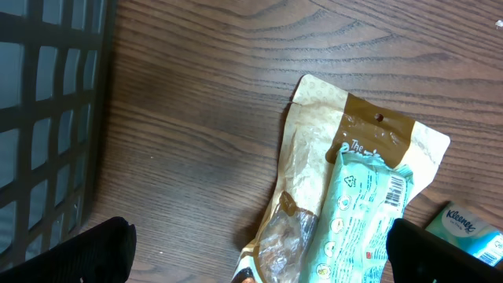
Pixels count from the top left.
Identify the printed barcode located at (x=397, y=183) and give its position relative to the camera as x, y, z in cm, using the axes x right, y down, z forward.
(12.2, 3.5, 21.5)
